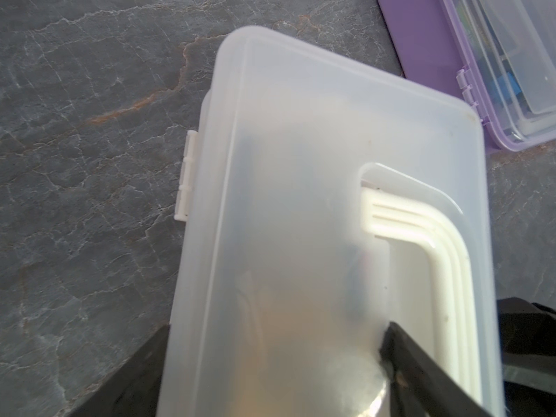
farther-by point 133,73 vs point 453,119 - 3.2 in
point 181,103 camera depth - 8.2 in
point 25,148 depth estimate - 6.6 in
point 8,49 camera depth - 6.9 in
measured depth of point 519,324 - 6.1 in
